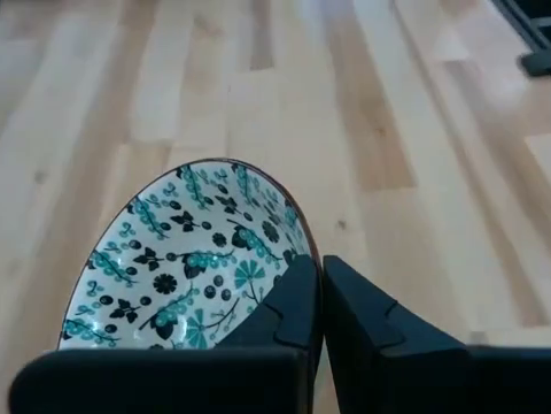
What's the depth to the bowl located at column 185, row 259, in millimetres? Answer in JSON.
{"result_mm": 159}

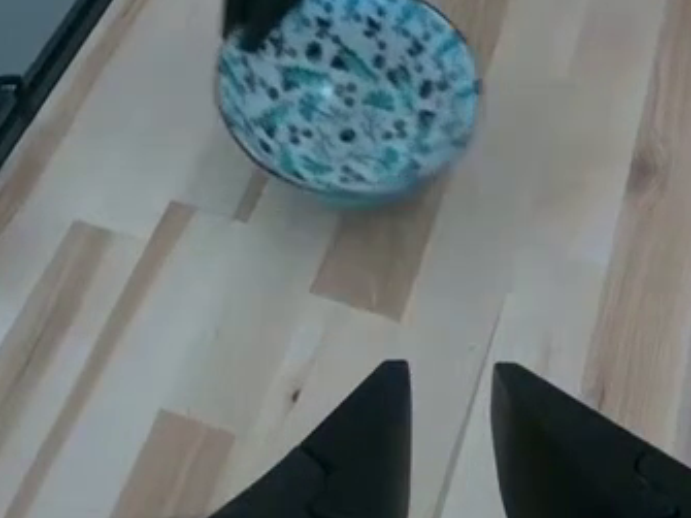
What's the depth to the point at column 376, row 69, in millimetres? Answer in JSON.
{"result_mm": 344}

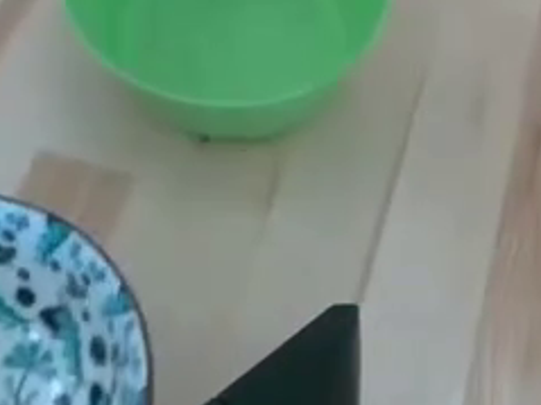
What's the depth to the point at column 514, row 356, in millimetres? Answer in JSON.
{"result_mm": 259}

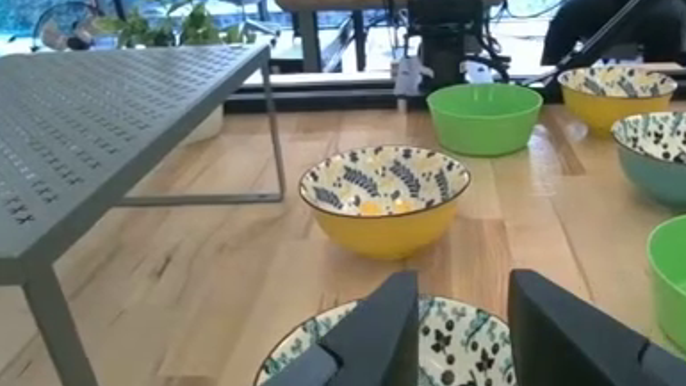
What's the depth to the point at column 18, row 198, in millimetres? Answer in JSON.
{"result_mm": 236}

